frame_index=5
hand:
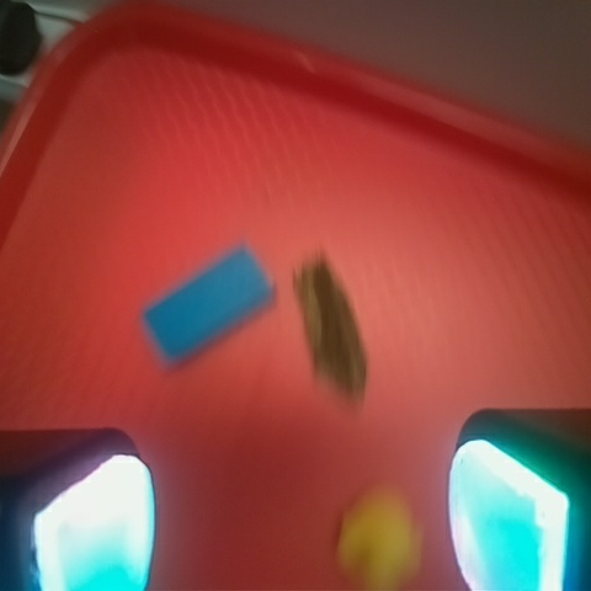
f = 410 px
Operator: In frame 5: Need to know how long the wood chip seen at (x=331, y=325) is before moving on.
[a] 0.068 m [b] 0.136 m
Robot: a
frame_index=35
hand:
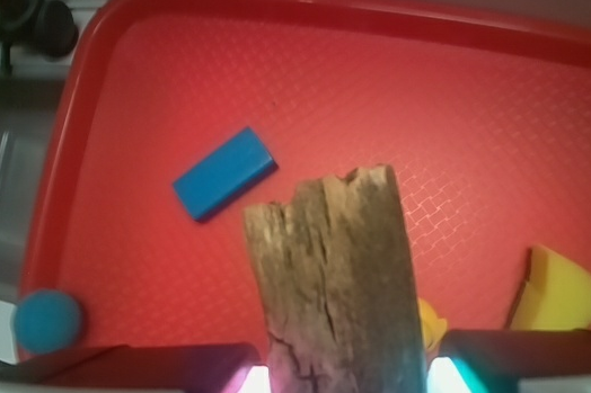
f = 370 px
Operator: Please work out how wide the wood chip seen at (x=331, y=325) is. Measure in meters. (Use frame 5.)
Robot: 0.025 m
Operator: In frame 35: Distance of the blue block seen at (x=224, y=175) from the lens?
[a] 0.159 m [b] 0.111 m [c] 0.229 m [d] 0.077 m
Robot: c
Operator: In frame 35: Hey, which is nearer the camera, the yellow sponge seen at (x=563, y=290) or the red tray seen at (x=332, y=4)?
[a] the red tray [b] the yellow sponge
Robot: b
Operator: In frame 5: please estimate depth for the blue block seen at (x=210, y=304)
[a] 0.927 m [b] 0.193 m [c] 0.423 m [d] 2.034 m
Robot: b
